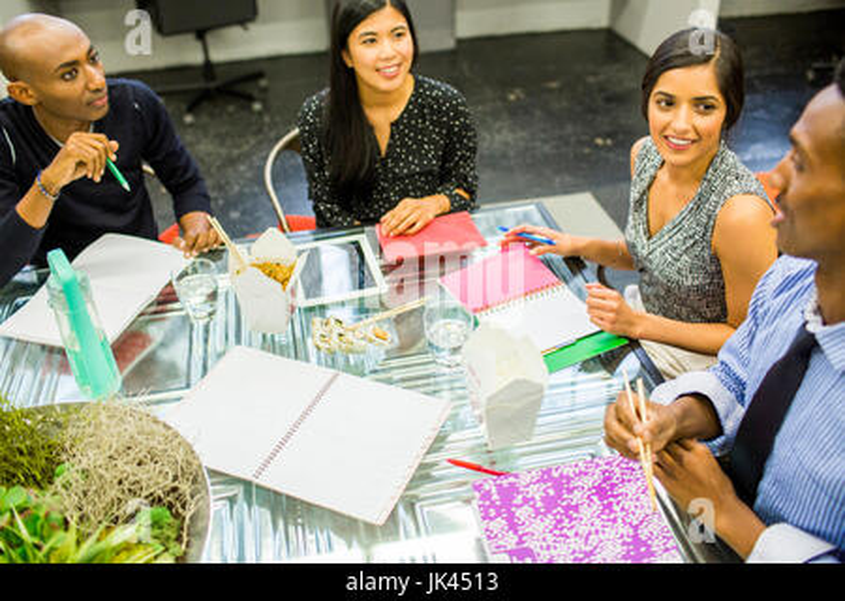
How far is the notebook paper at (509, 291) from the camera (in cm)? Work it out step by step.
Edge pixels: (440, 279), (598, 330)
Physical size parallel to the image plane ≈ 36.3 cm
Size in the image = √((598 - 440)² + (330 - 279)²) = 166 px
Focal length ≈ 670 px
Distance from the camera = focal length · physical size / size in the image = 670 · 36.3 / 166 = 146.5 cm
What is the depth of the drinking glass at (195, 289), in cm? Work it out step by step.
Edge pixels: (195, 257), (195, 320)
Physical size parallel to the image plane ≈ 14.5 cm
Size in the image = 320 - 257 = 63 px
Distance from the camera = focal length · physical size / size in the image = 670 · 14.5 / 63 = 154.2 cm
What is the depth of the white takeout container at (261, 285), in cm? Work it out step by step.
Edge pixels: (270, 227), (270, 334)
Physical size parallel to the image plane ≈ 21.9 cm
Size in the image = 334 - 227 = 107 px
Distance from the camera = focal length · physical size / size in the image = 670 · 21.9 / 107 = 137.1 cm
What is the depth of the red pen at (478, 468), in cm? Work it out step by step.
Edge pixels: (447, 459), (506, 475)
Physical size parallel to the image plane ≈ 10.2 cm
Size in the image = √((506 - 447)² + (475 - 459)²) = 61 px
Distance from the camera = focal length · physical size / size in the image = 670 · 10.2 / 61 = 112.0 cm
